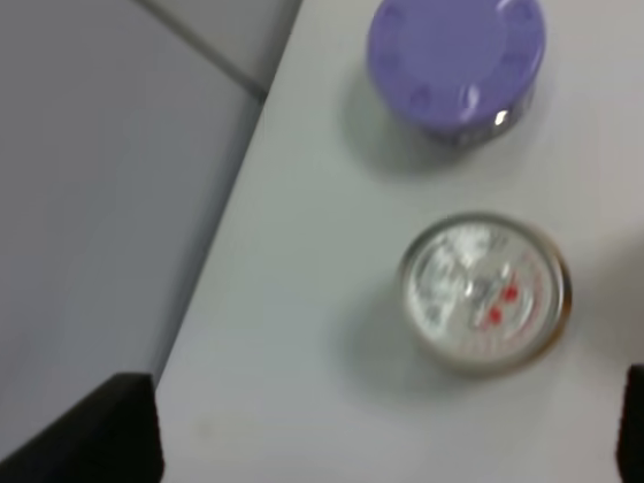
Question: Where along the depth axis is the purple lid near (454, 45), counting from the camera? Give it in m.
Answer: The depth is 0.290 meters.

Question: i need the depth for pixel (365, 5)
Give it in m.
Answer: Somewhere near 0.365 meters.

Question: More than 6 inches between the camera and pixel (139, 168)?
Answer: Yep.

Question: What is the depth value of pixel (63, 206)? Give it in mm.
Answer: 317 millimeters, roughly.

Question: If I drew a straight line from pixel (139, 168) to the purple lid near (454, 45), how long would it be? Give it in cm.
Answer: 16.1 centimeters

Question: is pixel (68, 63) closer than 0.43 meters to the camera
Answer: Yep.

